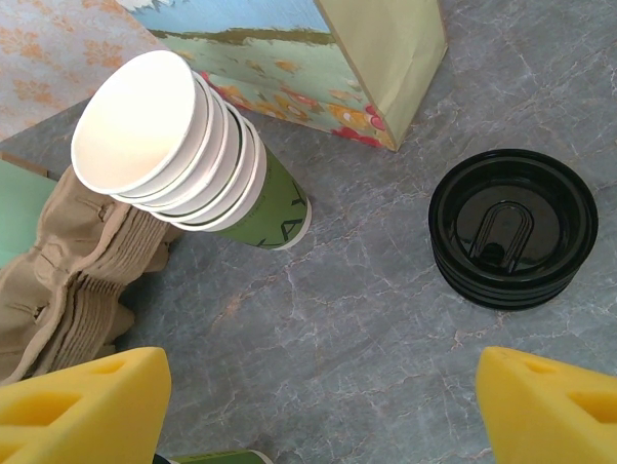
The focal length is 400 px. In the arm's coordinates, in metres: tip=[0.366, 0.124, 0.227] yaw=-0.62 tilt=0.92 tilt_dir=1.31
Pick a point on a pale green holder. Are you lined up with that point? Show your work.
Pale green holder: pixel (19, 192)
Where the gripper would land if it went straight down: (454, 371)
Error right in the image: about -0.365 m
Error up in the image: about 0.161 m
Image right, in the arm's axes = (cos(yaw), sin(yaw)) = (cos(-0.62), sin(-0.62)) = (0.814, -0.581)
Image up, in the arm's axes = (-sin(yaw), cos(yaw)) = (0.581, 0.814)
Move = error right * image right + error up * image up = -0.365 * (0.814, -0.581) + 0.161 * (0.581, 0.814) = (-0.204, 0.343) m
New position = tip + move = (0.366, 0.124) + (-0.204, 0.343) = (0.162, 0.467) m
Length of the move = sqrt((-0.204)^2 + 0.343^2) = 0.399 m
Lined up (within 0.02 m)? 0.399 >= 0.02, so no
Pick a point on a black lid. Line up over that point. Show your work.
Black lid: pixel (513, 222)
Where the gripper would land if it went straight down: (454, 371)
Error right in the image: about 0.052 m
Error up in the image: about 0.085 m
Image right, in the arm's axes = (cos(yaw), sin(yaw)) = (cos(-0.62), sin(-0.62)) = (0.814, -0.581)
Image up, in the arm's axes = (-sin(yaw), cos(yaw)) = (0.581, 0.814)
Move = error right * image right + error up * image up = 0.052 * (0.814, -0.581) + 0.085 * (0.581, 0.814) = (0.092, 0.039) m
New position = tip + move = (0.366, 0.124) + (0.092, 0.039) = (0.458, 0.163) m
Length of the move = sqrt(0.092^2 + 0.039^2) = 0.100 m
Already lined up (within 0.02 m)? 0.100 >= 0.02, so no
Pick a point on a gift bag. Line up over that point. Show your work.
Gift bag: pixel (335, 52)
Where the gripper would land if it went straight down: (454, 371)
Error right in the image: about -0.025 m
Error up in the image: about 0.171 m
Image right, in the arm's axes = (cos(yaw), sin(yaw)) = (cos(-0.62), sin(-0.62)) = (0.814, -0.581)
Image up, in the arm's axes = (-sin(yaw), cos(yaw)) = (0.581, 0.814)
Move = error right * image right + error up * image up = -0.025 * (0.814, -0.581) + 0.171 * (0.581, 0.814) = (0.079, 0.154) m
New position = tip + move = (0.366, 0.124) + (0.079, 0.154) = (0.445, 0.278) m
Length of the move = sqrt(0.079^2 + 0.154^2) = 0.173 m
Already lined up (within 0.02 m)? 0.173 >= 0.02, so no
